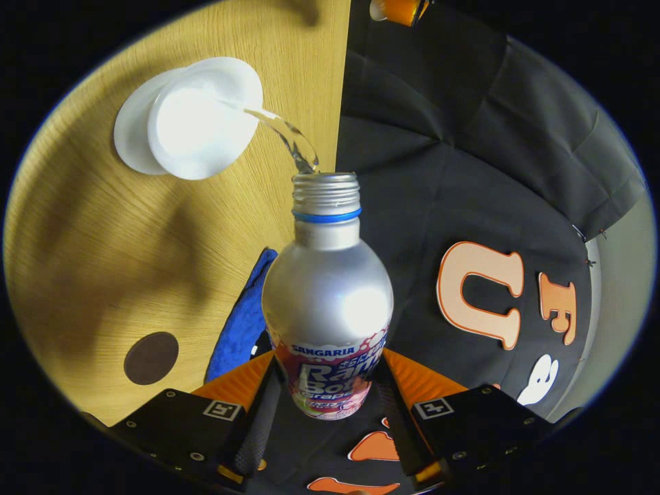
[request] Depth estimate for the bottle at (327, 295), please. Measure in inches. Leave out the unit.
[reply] 2.8
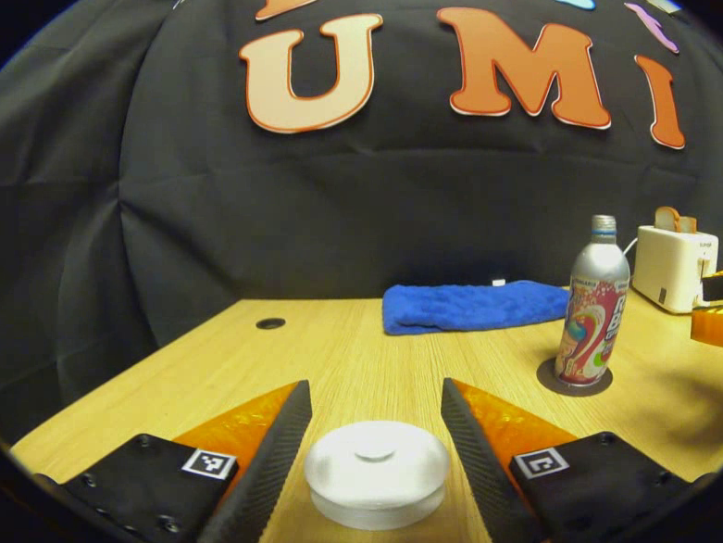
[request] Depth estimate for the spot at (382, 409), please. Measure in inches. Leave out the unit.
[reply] 10.3
